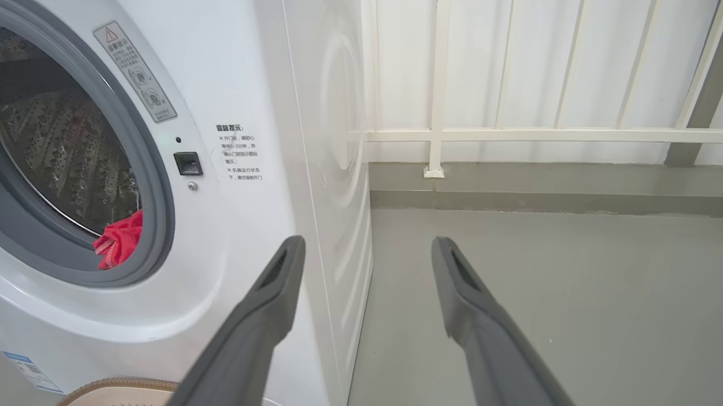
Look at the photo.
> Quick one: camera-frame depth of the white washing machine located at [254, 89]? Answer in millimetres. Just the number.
237
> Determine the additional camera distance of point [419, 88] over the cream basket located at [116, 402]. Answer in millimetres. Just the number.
761
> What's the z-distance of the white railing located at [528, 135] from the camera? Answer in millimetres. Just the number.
1150
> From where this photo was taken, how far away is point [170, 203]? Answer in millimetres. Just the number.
323
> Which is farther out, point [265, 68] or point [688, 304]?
point [688, 304]
